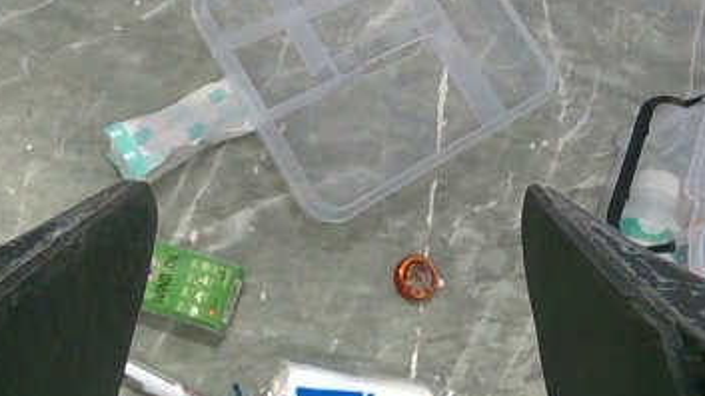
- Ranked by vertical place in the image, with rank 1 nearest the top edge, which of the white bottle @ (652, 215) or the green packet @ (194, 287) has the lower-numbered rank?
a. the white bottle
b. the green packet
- a. the white bottle
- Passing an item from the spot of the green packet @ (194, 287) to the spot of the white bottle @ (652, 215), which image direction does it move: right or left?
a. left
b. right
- b. right
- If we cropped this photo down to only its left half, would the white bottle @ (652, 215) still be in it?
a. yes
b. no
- b. no
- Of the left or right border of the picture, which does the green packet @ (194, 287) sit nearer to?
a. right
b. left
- b. left
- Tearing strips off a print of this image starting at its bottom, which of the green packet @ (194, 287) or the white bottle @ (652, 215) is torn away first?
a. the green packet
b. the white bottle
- a. the green packet
